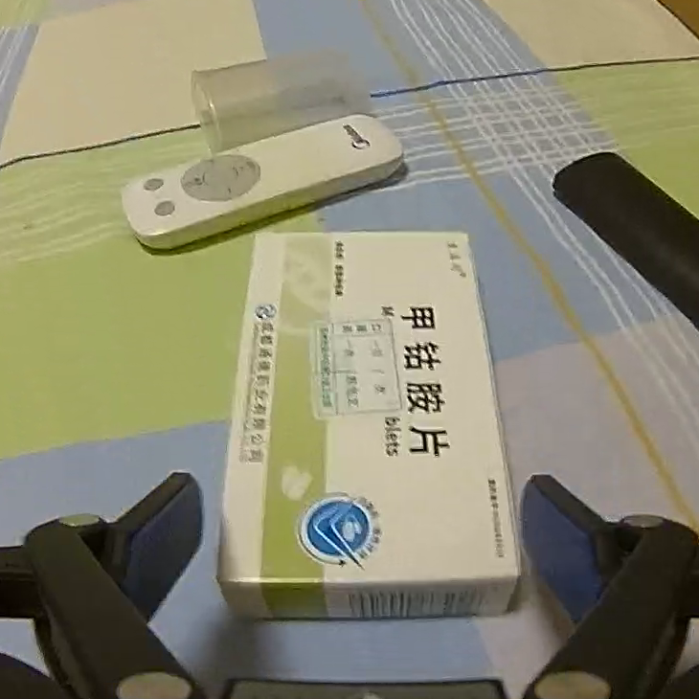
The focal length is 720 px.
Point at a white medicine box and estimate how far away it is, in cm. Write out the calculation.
Position in the image: (372, 429)
Endpoints: (230, 425), (501, 425)
Size in the image = 501 - 230 = 271 px
Physical size ≈ 7.0 cm
Depth = focal length × physical size / size in the image = 720 × 7.0 / 271 = 18.6 cm
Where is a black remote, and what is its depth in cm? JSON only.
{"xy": [658, 248], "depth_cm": 24.6}
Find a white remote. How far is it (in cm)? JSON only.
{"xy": [266, 181], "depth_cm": 27.3}
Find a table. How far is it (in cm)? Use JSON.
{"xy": [75, 326], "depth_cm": 24.1}
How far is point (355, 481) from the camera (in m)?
0.171
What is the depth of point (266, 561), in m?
0.157
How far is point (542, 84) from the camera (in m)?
0.347
